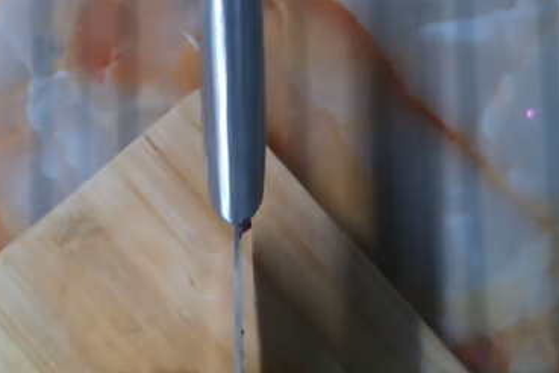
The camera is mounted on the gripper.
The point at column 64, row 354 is 1.8 cm above the work surface.
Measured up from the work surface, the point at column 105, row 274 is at 1.7 cm.
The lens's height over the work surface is 31.6 cm.
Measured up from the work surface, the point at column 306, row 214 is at 1.7 cm.
